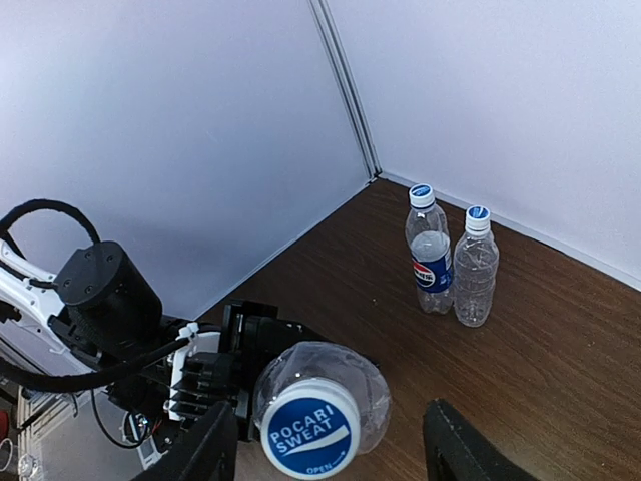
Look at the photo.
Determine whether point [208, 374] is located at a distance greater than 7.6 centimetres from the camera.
yes

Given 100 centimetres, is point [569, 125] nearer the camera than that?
yes

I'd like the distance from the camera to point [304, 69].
It's roughly 71.1 centimetres from the lens.

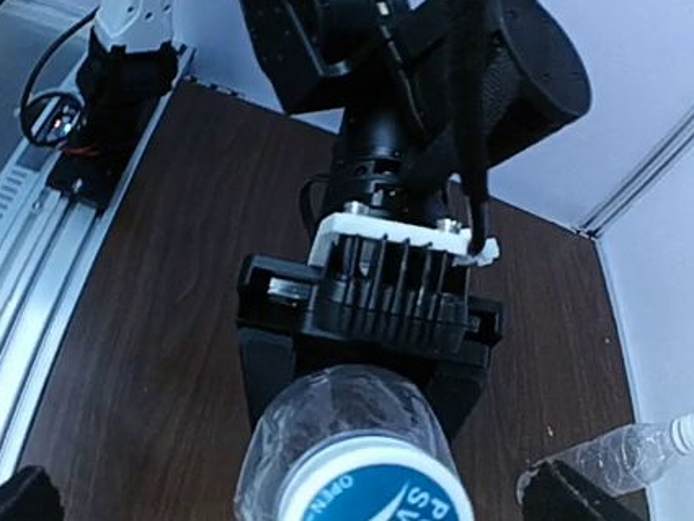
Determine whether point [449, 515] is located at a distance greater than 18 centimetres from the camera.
no

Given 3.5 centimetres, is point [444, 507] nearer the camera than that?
no

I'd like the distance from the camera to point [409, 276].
It's roughly 17.1 centimetres from the lens.

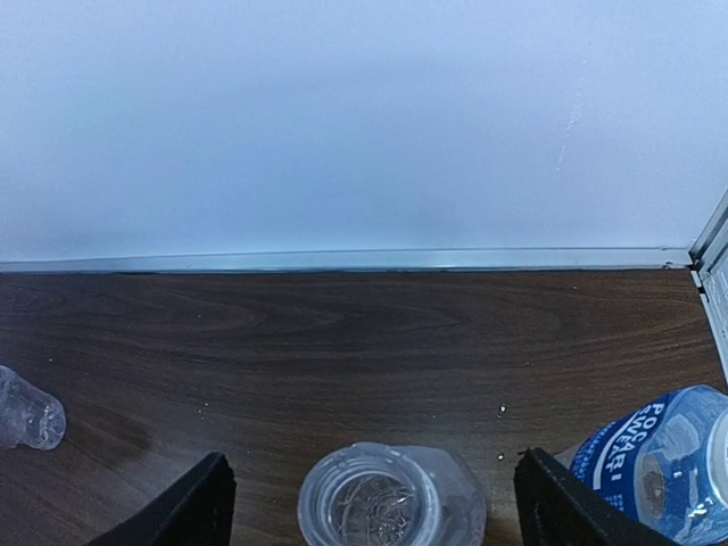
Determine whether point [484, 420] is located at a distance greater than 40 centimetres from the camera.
no

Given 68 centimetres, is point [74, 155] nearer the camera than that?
yes

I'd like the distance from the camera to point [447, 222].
It's roughly 34.9 centimetres from the lens.

